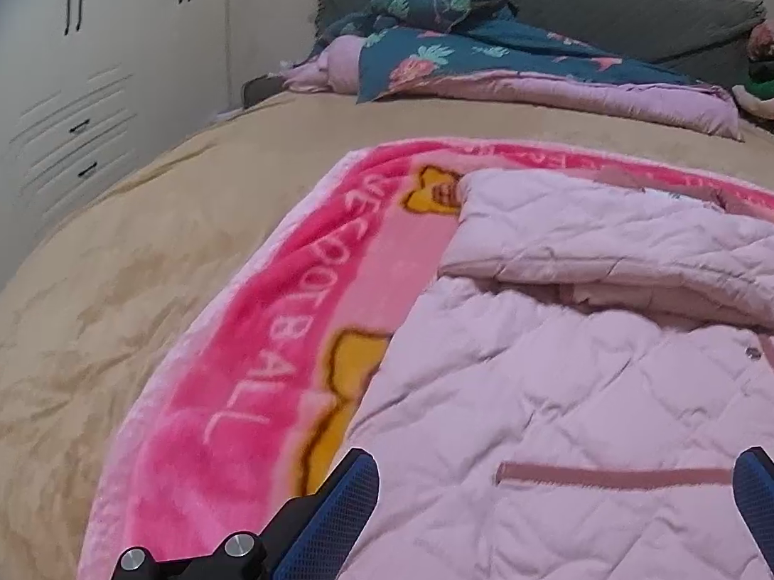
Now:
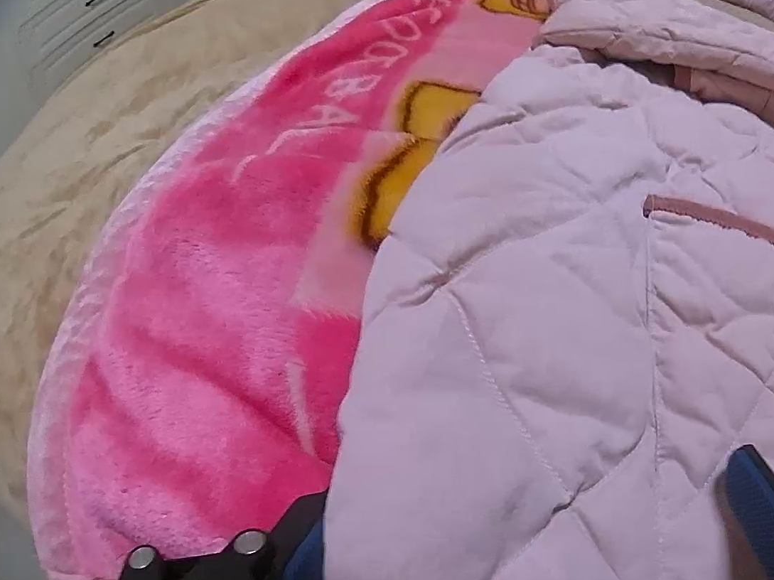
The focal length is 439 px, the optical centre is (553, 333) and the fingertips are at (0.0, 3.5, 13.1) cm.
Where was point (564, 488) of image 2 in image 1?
out of view
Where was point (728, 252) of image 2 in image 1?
[555, 514]
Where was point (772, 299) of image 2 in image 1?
[591, 548]
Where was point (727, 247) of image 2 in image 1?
[555, 510]
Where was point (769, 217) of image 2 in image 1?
[614, 455]
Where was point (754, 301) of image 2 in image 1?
[574, 552]
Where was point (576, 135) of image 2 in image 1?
[448, 410]
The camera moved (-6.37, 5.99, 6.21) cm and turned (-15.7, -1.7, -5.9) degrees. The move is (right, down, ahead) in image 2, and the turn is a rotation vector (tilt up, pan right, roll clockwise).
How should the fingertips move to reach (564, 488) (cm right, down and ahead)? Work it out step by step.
Match in image 1: out of view, so can't triangulate
Depth ≈ 10.3 cm
Right of the camera ≈ 0.3 cm
Down from the camera ≈ 3.8 cm
From the fingertips = (right, down, depth) - fingertips = (0.3, 3.8, 10.3) - (0.0, 3.5, 13.1) = (0.3, 0.3, -2.8) cm
Between the fingers? maybe
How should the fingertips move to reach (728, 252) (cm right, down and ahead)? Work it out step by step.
Match in image 1: (555, 514)
Lens distortion: small
With the camera's turn undone = (555, 514) rotated by (15.7, 1.7, 5.9) degrees = (556, 385)
Parallax in x = 556 - 728 = -172 px
Pixels from centre = 556 - 553 = 3 px
Depth = (focal length × move right - pixels from centre × move ahead) / parallax = (439 × (-6.37) - 3 × 6.21) / (-172) = (-2796.43 - 18.63) / (-172) = -2815.06 / (-172) = 16.4 cm
Right of the camera ≈ 7.0 cm
Down from the camera ≈ -3.2 cm
From the fingertips = (right, down, depth) - fingertips = (7.0, -3.2, 16.4) - (0.0, 3.5, 13.1) = (7.0, -6.7, 3.3) cm
Between the fingers? no
